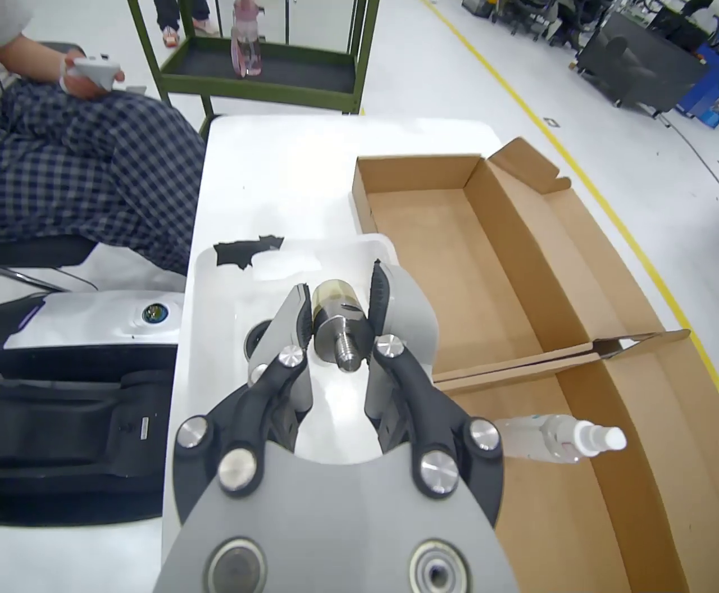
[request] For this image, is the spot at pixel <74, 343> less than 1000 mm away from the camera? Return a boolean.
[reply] True
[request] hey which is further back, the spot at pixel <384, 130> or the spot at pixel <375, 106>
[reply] spot at pixel <375, 106>
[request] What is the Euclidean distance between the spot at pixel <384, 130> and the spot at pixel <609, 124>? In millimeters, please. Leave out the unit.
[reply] 2842
